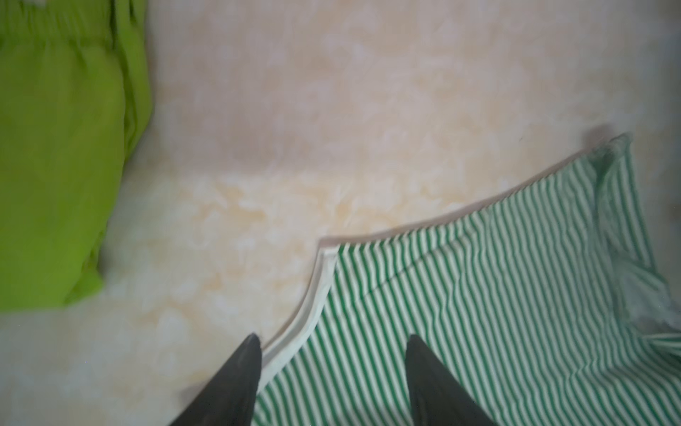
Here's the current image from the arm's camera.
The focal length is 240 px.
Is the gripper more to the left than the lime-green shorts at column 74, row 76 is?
No

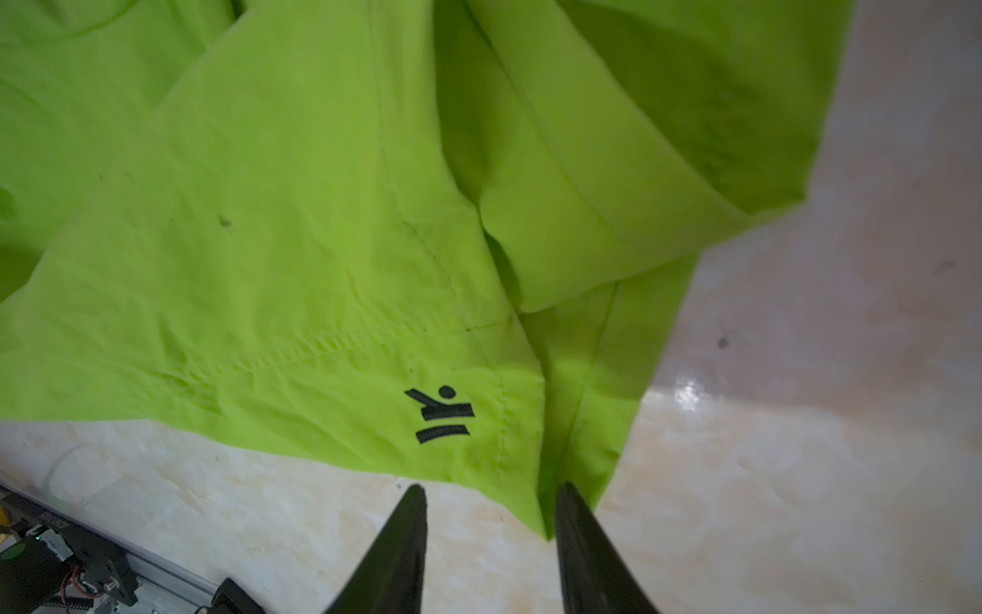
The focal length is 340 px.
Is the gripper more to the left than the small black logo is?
No

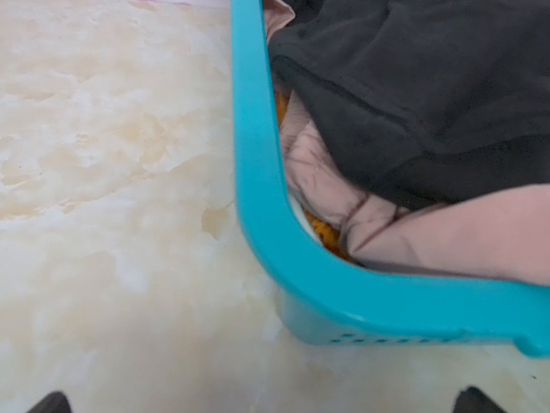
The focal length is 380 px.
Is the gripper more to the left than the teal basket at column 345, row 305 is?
Yes

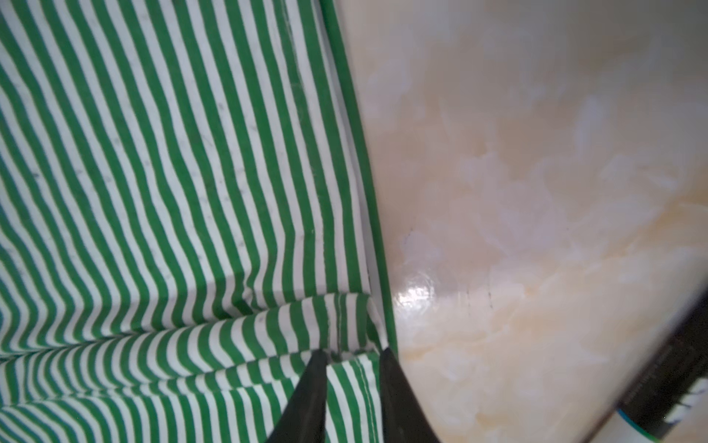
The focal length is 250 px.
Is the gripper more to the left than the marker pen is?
Yes

